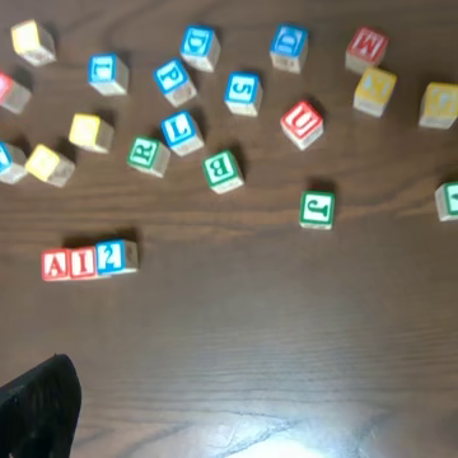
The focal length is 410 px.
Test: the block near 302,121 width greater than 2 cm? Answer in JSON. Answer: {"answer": true}
